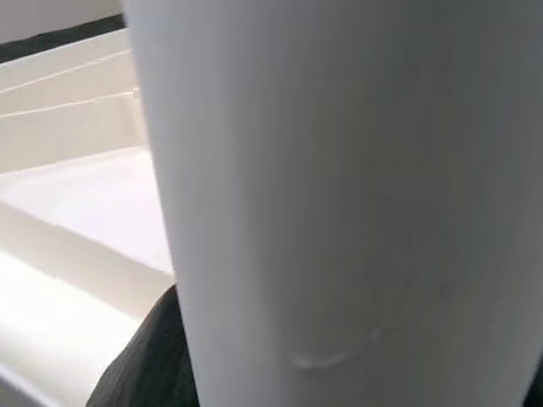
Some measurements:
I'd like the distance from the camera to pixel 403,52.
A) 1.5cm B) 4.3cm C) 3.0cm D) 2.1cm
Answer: B
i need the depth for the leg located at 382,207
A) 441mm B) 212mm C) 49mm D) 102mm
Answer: C
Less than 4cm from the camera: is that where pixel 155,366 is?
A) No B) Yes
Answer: A
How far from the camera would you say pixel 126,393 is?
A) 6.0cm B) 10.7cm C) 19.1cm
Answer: A
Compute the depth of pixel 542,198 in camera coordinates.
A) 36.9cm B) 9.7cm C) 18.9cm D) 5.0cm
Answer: D
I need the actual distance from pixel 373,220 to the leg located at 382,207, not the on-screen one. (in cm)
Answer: 0.2cm.
